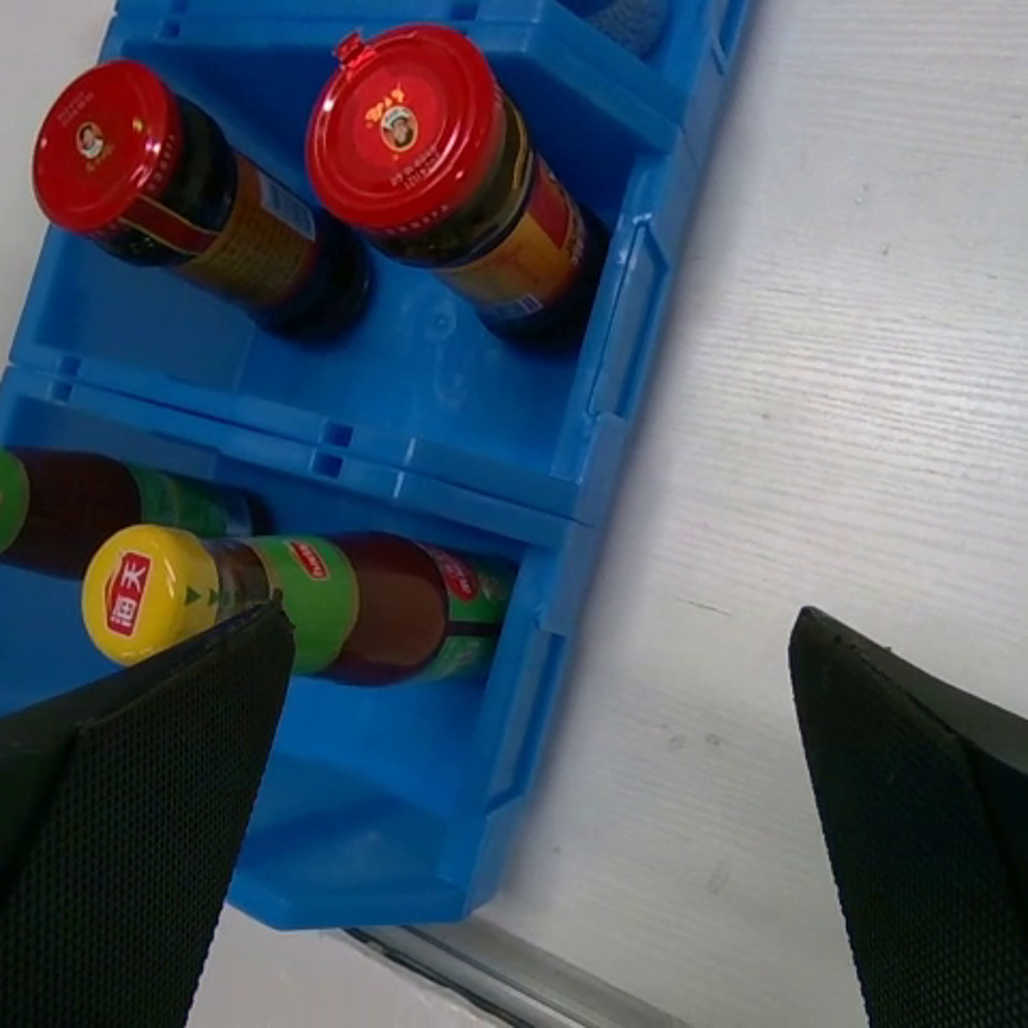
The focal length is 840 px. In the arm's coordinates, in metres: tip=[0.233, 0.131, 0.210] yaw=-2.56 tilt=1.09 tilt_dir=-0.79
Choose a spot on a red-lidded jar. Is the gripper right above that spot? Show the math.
Red-lidded jar: at (425, 161)
Where the gripper would land: (741, 644)
Offset right in the image: about -0.063 m
Offset up in the image: about 0.139 m
Image right, in the arm's axes = (cos(yaw), sin(yaw)) = (cos(-2.56), sin(-2.56)) = (-0.836, -0.549)
Image up, in the arm's axes = (-sin(yaw), cos(yaw)) = (0.549, -0.836)
Move = offset right * image right + offset up * image up = -0.063 * (-0.836, -0.549) + 0.139 * (0.549, -0.836) = (0.129, -0.082) m
Goal = tip + move = (0.233, 0.131) + (0.129, -0.082) = (0.362, 0.049) m
Distance to move = sqrt(0.129^2 + (-0.082)^2) = 0.153 m
Lined up (within 0.02 m)? 0.153 >= 0.02, so no
